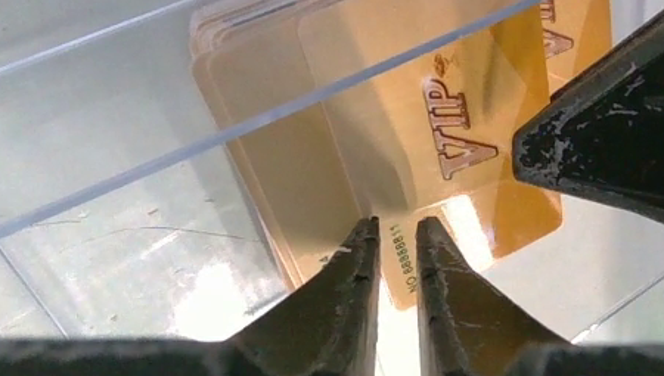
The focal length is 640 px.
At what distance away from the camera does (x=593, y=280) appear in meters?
0.260

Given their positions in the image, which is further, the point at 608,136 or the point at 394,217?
the point at 394,217

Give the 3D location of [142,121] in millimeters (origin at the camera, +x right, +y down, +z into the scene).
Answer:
(-41, -15, 145)

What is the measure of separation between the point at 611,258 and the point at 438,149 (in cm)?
15.5

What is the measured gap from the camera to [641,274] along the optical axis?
0.277m

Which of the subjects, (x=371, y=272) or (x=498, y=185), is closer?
(x=371, y=272)

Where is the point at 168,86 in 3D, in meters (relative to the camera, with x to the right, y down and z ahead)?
(-0.035, -0.023, 0.144)

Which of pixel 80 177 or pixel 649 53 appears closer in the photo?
pixel 649 53

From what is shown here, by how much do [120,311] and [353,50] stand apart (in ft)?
0.294

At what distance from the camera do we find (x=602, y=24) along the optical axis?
0.186 m

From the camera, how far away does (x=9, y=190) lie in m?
0.140

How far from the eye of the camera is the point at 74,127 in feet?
0.457

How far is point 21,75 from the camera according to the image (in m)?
0.130

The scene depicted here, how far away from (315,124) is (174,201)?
4.6 cm

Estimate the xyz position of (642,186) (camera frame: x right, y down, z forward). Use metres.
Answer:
(0.063, 0.000, 0.123)

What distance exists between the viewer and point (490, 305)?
89mm

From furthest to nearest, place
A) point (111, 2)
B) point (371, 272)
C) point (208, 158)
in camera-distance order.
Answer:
1. point (208, 158)
2. point (111, 2)
3. point (371, 272)

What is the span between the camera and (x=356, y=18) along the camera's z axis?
124 mm

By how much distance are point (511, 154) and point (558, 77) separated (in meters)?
0.055

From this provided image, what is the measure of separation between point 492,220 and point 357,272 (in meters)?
0.061

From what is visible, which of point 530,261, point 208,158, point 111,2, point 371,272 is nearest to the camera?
point 371,272

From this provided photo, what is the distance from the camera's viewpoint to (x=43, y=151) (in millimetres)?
139
